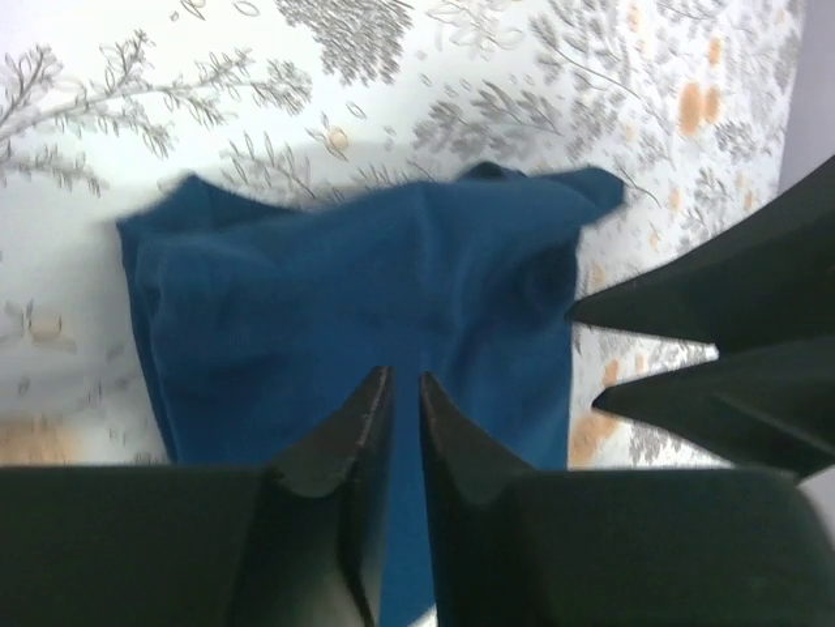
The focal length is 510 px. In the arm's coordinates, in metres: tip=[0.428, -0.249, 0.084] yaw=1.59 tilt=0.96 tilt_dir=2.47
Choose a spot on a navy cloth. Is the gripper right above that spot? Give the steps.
Navy cloth: at (265, 307)
Spot straight below the gripper: (327, 354)
Gap right in the image ≈ -0.025 m
Gap up in the image ≈ 0.020 m
Image right, in the arm's axes = (cos(yaw), sin(yaw)) = (cos(1.59), sin(1.59)) = (-0.019, 1.000)
Image up, in the arm's axes = (-sin(yaw), cos(yaw)) = (-1.000, -0.019)
Move = gap right · image right + gap up · image up = -0.025 · (-0.019, 1.000) + 0.020 · (-1.000, -0.019) = (-0.020, -0.025) m
New position = tip + move = (0.428, -0.249) + (-0.020, -0.025) = (0.408, -0.274) m
Length of the move = √((-0.020)² + (-0.025)²) = 0.032 m
Lined up (within 0.02 m)? 0.032 ≥ 0.02, so no
